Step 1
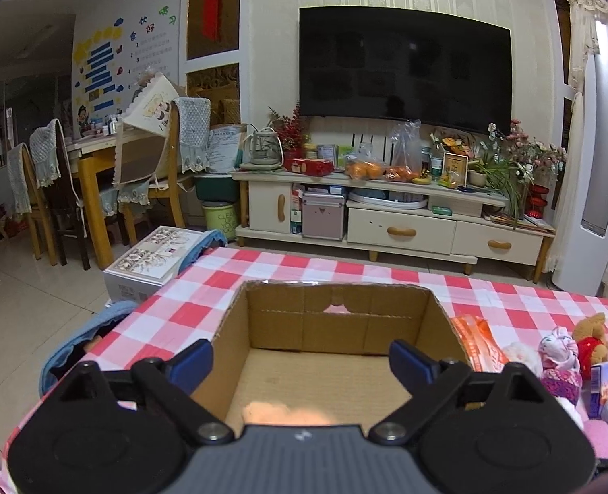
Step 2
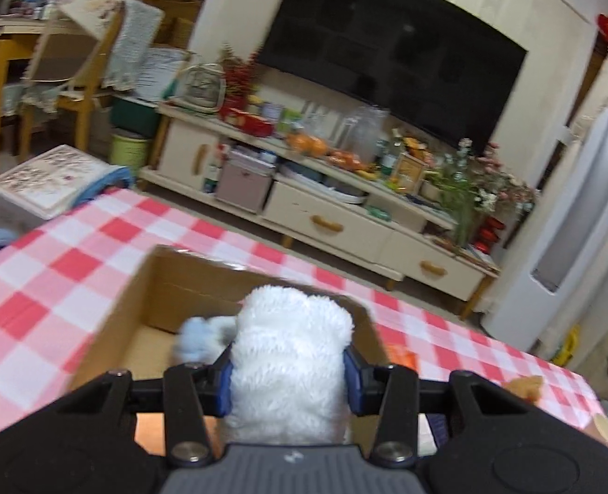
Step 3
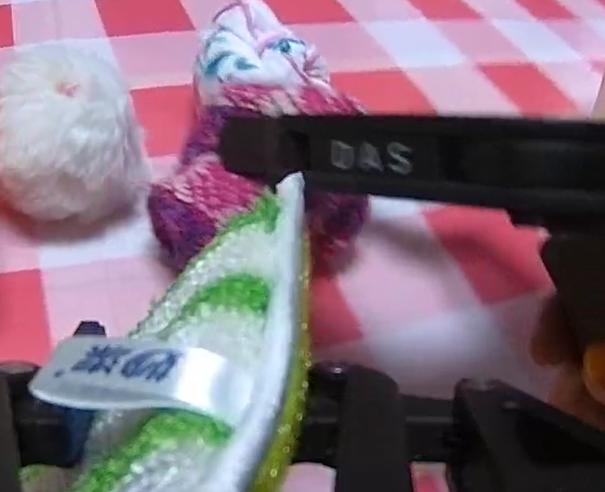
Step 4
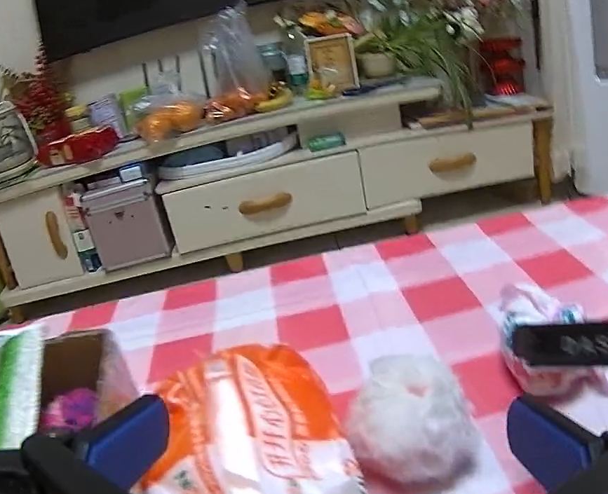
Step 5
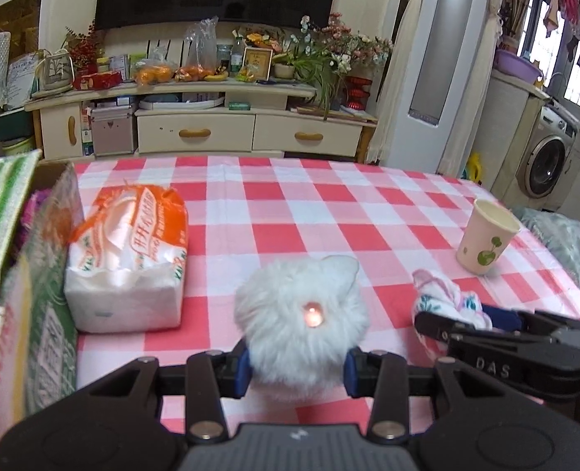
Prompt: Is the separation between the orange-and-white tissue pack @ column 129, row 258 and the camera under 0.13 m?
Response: No.

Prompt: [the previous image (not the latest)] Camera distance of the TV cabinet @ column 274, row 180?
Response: Estimated at 1.35 m.

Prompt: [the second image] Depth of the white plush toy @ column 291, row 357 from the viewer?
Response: Around 0.12 m.

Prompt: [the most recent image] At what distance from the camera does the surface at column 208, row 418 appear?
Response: Its depth is about 0.06 m.

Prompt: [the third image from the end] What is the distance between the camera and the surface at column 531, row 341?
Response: The depth is 0.25 m.

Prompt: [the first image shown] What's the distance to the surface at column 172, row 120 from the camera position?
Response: About 1.31 m.

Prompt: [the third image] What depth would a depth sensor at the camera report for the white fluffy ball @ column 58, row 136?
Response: I'd say 0.21 m.

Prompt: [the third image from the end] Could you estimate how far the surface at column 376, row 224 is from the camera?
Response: Maybe 0.27 m.

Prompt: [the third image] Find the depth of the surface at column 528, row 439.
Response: Approximately 0.09 m.

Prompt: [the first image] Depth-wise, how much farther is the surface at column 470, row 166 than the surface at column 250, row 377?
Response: Something like 1.04 m.

